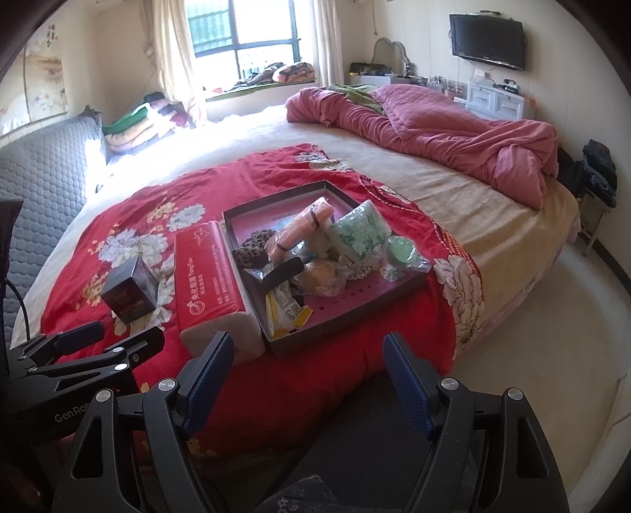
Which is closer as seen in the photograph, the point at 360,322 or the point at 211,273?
the point at 211,273

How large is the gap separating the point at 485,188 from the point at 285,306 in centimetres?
60.5

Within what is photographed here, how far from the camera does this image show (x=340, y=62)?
7.303ft

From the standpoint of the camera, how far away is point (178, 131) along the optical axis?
1.588 meters

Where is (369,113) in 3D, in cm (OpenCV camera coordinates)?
(23.7, -63.1, 81.5)

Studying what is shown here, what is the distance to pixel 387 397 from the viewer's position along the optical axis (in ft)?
0.762

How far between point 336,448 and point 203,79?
12.586 ft

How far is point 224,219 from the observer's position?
0.424 metres

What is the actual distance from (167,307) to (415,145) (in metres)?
0.776

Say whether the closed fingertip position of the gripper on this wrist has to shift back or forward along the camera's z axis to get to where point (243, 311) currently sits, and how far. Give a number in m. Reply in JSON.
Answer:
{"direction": "forward", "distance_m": 0.084}

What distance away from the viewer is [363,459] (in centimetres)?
17.5

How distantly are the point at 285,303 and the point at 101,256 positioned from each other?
553 mm

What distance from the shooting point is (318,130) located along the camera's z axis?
3.147 ft

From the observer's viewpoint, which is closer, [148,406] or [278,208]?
[148,406]

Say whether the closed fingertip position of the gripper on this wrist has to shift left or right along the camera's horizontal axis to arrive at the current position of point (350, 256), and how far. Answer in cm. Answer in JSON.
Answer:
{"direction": "right", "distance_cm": 4.3}

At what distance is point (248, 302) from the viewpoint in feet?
0.755

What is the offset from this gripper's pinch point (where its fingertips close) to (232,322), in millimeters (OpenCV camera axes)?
(-73, 11, 83)

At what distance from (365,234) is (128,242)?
0.564 metres

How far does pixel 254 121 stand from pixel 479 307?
1530 mm

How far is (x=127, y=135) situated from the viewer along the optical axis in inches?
50.35

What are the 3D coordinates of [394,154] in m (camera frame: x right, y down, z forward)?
(0.267, -0.370, 0.688)

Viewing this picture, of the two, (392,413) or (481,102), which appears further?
(481,102)

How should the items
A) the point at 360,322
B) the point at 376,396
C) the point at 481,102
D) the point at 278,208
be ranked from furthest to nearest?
the point at 481,102 > the point at 278,208 > the point at 360,322 > the point at 376,396

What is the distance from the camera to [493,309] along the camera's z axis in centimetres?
34.8

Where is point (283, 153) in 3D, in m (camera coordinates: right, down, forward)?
(-0.089, -0.378, 0.723)

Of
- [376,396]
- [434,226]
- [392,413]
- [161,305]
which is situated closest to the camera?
[392,413]

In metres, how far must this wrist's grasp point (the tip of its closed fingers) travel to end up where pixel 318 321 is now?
0.157
